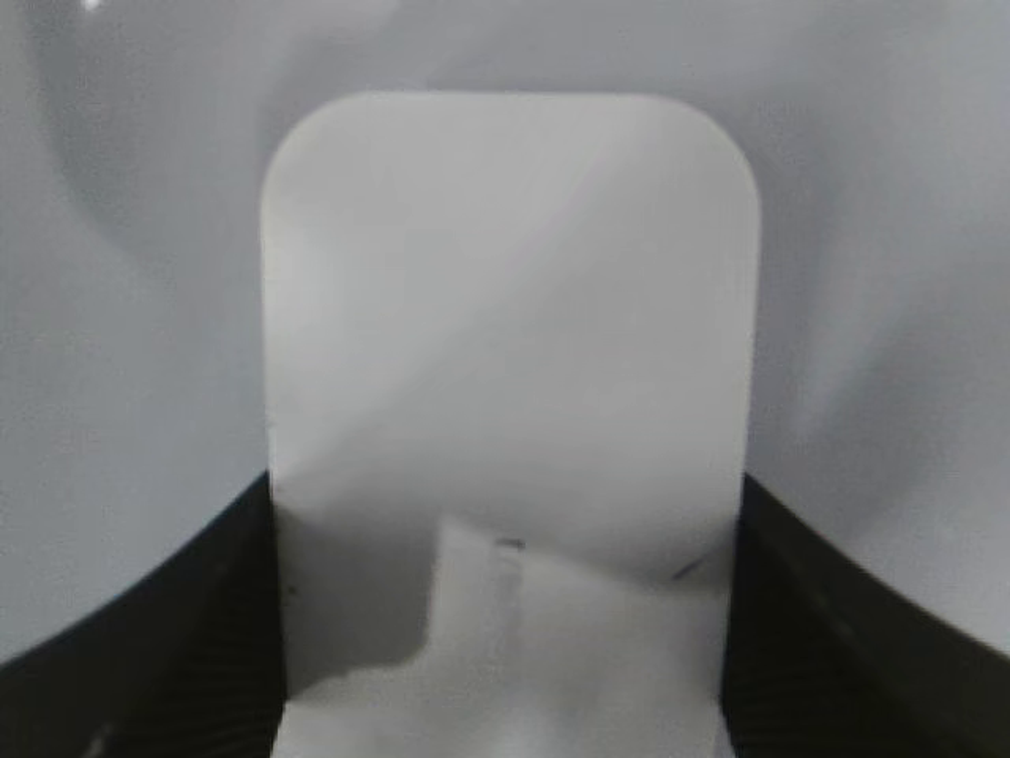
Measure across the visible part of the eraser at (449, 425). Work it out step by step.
Real size: about 5.9 cm
Endpoints: (269, 425), (747, 425)
Size in pixels = 747 - 269 = 478 px
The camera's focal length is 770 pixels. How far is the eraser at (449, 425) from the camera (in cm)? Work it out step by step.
Depth = focal length * real size / size in pixels = 770 * 5.9 / 478 = 9.5 cm
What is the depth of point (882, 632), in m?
0.074
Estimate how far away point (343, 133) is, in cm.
9.0
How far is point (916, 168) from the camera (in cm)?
11.6
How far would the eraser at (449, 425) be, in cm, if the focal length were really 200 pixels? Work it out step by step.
Depth = focal length * real size / size in pixels = 200 * 5.9 / 478 = 2.5 cm
